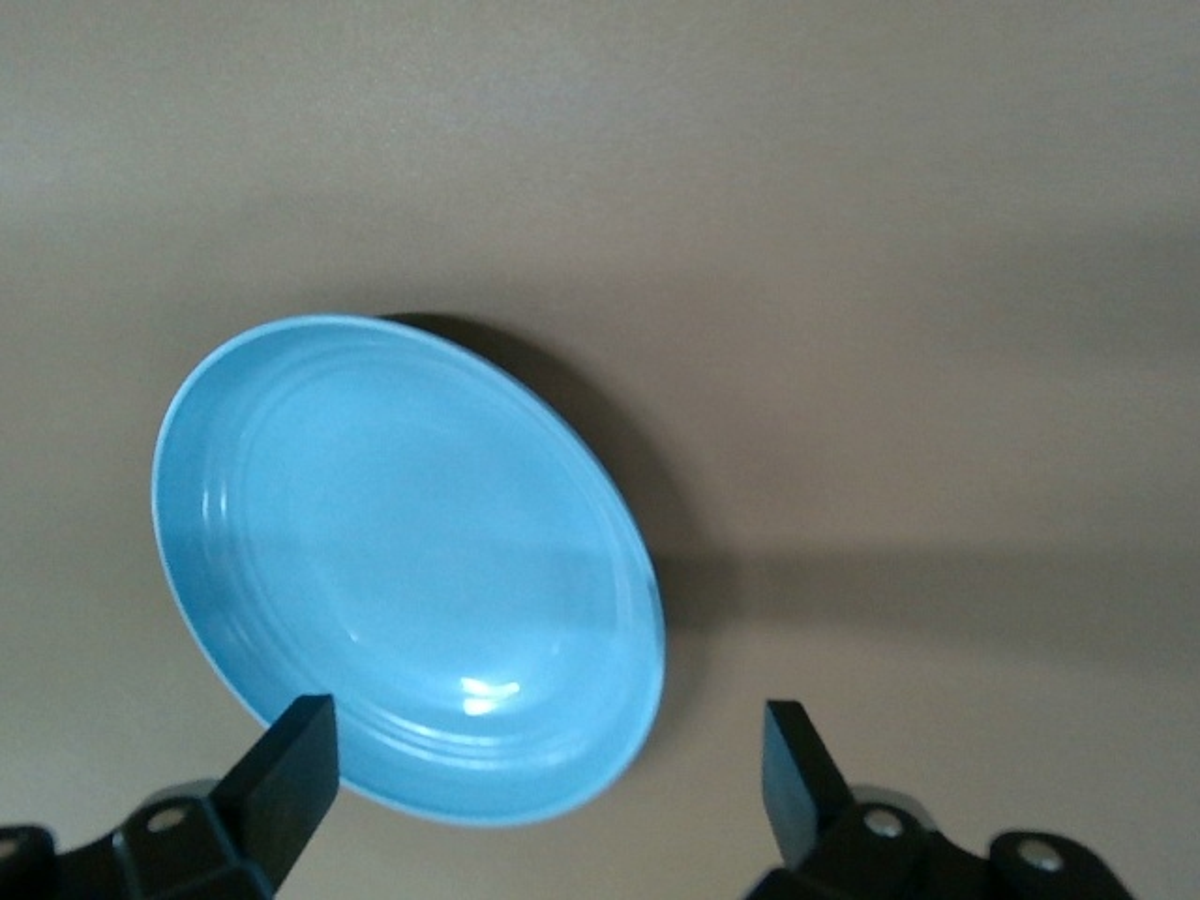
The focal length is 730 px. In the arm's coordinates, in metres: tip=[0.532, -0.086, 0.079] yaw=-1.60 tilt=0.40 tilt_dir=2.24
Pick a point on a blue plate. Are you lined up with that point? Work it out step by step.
Blue plate: at (404, 563)
Where the gripper would land: (650, 541)
Offset right in the picture: about -0.094 m
Offset up in the picture: about -0.021 m
Picture right, in the arm's axes = (cos(yaw), sin(yaw)) = (cos(-1.60), sin(-1.60)) = (-0.029, -1.000)
Picture up, in the arm's axes = (-sin(yaw), cos(yaw)) = (1.000, -0.029)
Move = offset right * picture right + offset up * picture up = -0.094 * (-0.029, -1.000) + (-0.021) * (1.000, -0.029) = (-0.018, 0.095) m
Target = tip + move = (0.532, -0.086) + (-0.018, 0.095) = (0.514, 0.009) m
Distance to move = sqrt((-0.018)^2 + 0.095^2) = 0.097 m
Lined up (within 0.02 m)? 0.097 >= 0.02, so no
